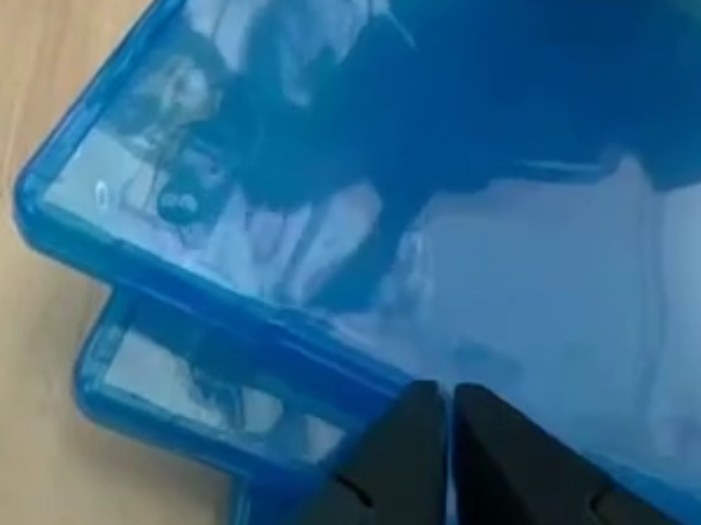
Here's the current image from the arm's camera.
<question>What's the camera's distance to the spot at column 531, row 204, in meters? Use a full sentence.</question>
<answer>Measured from the camera, the spot at column 531, row 204 is 0.133 m away.</answer>
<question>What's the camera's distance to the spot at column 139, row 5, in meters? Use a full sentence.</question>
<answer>From the viewpoint of this photo, the spot at column 139, row 5 is 0.168 m away.</answer>
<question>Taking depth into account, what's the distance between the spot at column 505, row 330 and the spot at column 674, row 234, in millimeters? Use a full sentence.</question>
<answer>The distance of the spot at column 505, row 330 from the spot at column 674, row 234 is about 45 mm.</answer>
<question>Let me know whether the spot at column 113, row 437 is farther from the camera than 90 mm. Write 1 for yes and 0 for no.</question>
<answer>1</answer>
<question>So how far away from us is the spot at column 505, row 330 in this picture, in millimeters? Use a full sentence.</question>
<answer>The camera sees the spot at column 505, row 330 at a depth of 122 mm.</answer>
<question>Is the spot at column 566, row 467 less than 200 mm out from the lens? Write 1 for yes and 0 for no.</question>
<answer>1</answer>
